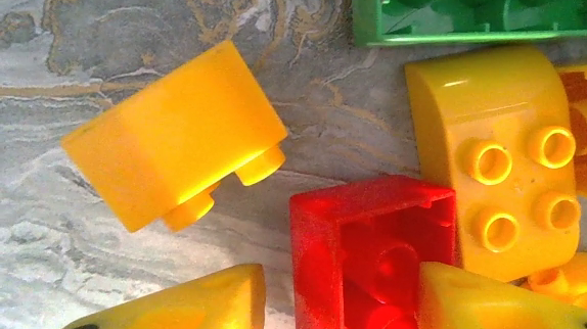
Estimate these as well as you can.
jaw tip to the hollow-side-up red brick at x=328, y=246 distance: 0.8 inches
